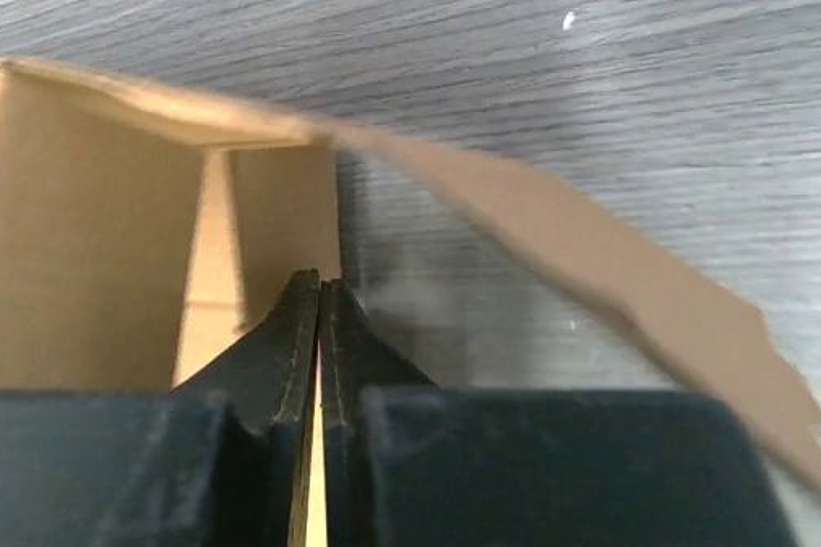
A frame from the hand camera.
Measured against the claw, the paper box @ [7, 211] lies left.
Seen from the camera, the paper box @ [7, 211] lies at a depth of 3 inches.
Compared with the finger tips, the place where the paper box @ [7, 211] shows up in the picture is higher.
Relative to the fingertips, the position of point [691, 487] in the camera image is lower.
